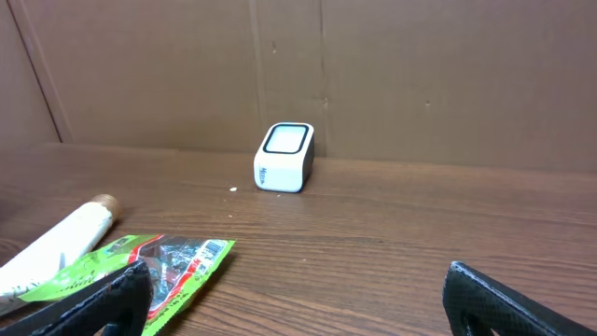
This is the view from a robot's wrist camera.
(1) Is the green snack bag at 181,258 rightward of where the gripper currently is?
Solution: no
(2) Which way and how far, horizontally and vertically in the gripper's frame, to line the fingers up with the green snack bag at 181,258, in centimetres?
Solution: left by 13.4, down by 17.0
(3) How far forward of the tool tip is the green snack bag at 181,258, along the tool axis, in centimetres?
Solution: 20.1
